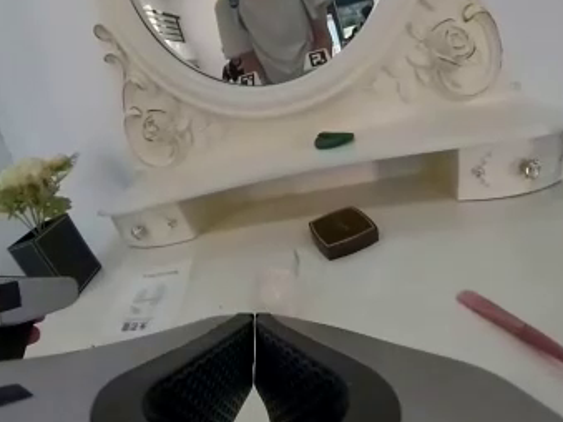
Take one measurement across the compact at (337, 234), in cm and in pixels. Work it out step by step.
Physical size ≈ 6.9 cm
Endpoints: (315, 244), (371, 221)
Apparent size = √((371 − 315)² + (244 − 221)²) = 61 px
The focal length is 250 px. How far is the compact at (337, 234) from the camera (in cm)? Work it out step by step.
Distance = focal length × physical size / apparent size = 250 × 6.9 / 61 = 28.3 cm
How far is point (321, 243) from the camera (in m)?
0.270
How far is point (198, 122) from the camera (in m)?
0.425
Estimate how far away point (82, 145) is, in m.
0.525
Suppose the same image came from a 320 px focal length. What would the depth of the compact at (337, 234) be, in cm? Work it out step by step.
Distance = focal length × physical size / apparent size = 320 × 6.9 / 61 = 36.2 cm
